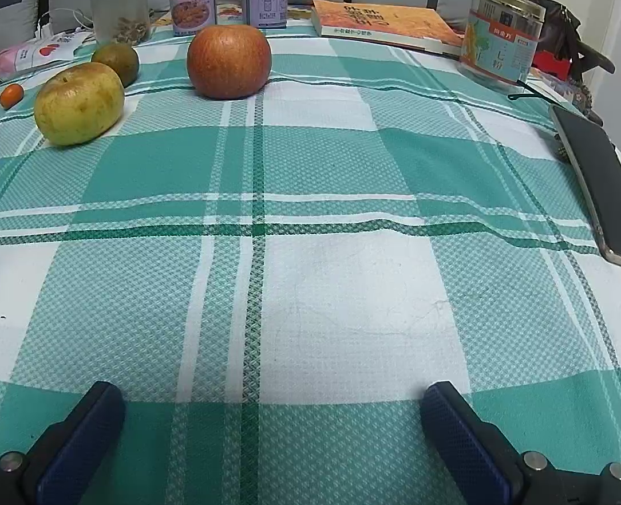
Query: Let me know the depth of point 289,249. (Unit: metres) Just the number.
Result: 0.149
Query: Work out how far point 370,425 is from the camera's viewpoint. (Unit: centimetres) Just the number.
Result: 10.3
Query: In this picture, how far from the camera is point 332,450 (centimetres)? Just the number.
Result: 9.6
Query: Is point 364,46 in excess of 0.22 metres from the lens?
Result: yep
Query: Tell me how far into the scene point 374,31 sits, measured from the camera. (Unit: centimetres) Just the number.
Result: 38.8
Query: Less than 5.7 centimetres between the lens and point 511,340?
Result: nope
